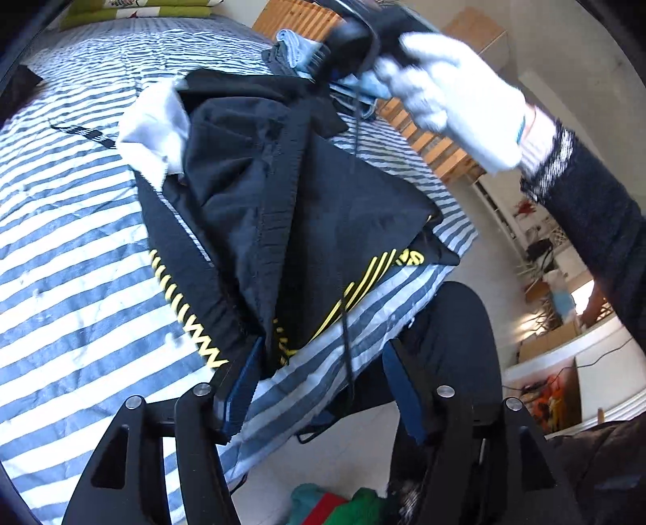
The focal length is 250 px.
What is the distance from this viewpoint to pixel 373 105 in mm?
457

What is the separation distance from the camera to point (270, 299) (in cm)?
13.4

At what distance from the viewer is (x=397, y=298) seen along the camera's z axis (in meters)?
0.234

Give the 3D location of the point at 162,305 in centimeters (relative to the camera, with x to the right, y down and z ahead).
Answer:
(-9.8, 1.9, 12.6)

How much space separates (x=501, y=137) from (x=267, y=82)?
1.203 ft

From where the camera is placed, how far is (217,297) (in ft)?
0.466

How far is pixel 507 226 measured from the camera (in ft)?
11.647

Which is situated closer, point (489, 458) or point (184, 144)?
point (489, 458)

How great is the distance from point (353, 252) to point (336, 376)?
10.8cm

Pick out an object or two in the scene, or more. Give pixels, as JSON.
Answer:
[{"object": "striped bed", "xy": [60, 262]}]

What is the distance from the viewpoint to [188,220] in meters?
0.155

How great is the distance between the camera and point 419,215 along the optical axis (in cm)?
31.1

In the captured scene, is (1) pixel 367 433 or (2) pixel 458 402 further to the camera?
(1) pixel 367 433

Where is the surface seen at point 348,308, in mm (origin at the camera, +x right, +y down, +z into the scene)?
(20, 27, 199)

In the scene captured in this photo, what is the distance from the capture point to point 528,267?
294.5cm

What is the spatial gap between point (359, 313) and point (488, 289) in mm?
2477

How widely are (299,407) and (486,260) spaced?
302.3 cm

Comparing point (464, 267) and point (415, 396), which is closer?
point (415, 396)
